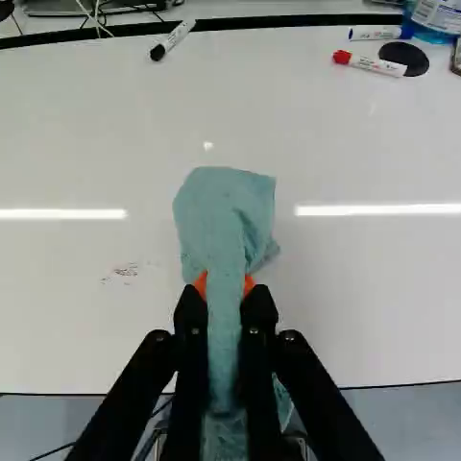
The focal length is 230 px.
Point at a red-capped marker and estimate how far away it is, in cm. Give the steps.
Position in the image: (345, 58)
Edge pixels: (334, 55), (404, 72)
Size in the image = √((404 − 334)² + (72 − 55)²) = 72 px
Actual size ≈ 12.1 cm
Depth = focal length × actual size ÷ size in the image = 230 × 12.1 ÷ 72 = 38.7 cm
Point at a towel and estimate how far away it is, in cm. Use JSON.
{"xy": [224, 206], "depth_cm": 14.7}
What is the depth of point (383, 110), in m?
0.362
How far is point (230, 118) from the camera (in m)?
0.366
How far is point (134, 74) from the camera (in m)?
0.402
